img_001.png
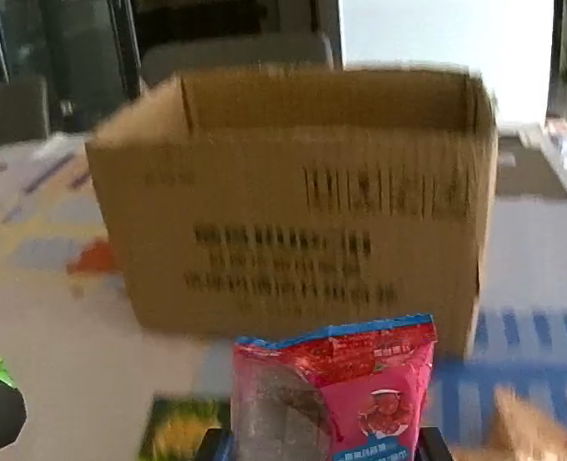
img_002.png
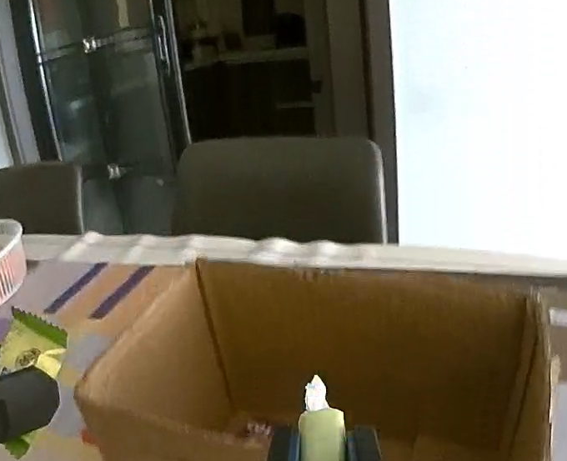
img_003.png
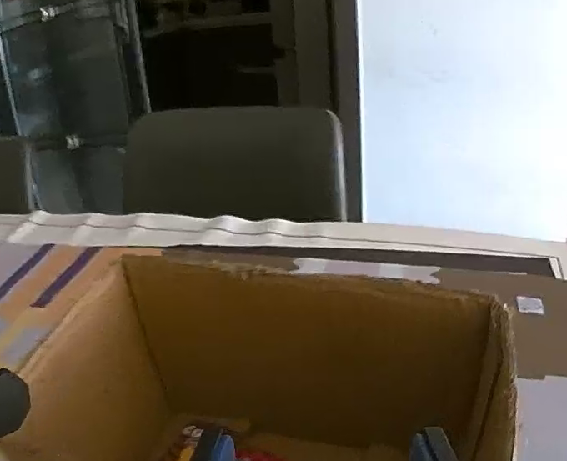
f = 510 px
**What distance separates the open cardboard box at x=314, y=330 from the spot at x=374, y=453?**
Just about 4.2 inches.

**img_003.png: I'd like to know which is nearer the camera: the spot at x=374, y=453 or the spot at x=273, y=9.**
The spot at x=374, y=453 sits closer.

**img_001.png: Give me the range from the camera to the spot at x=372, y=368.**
Roughly 4.5 inches from the viewpoint.

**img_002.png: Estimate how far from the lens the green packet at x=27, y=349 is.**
5.3 inches from the camera.

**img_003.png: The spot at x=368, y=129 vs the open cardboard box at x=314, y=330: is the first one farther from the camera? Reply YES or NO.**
YES

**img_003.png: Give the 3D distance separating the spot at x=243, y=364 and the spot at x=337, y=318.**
Around 3.2 inches, point to point.

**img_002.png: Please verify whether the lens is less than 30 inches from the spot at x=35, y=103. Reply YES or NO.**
NO

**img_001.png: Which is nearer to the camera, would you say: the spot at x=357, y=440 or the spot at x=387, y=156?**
The spot at x=357, y=440 is nearer the lens.

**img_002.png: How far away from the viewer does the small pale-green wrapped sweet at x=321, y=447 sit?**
About 4.2 inches from the camera.

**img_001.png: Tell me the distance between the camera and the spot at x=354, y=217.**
It's roughly 10.4 inches from the lens.

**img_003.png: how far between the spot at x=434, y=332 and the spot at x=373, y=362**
Approximately 1.7 inches.

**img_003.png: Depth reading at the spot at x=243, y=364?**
Roughly 12.8 inches.

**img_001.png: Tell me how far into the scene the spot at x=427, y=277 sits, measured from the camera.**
Close to 10.7 inches.

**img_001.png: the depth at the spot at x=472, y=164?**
Roughly 9.1 inches.

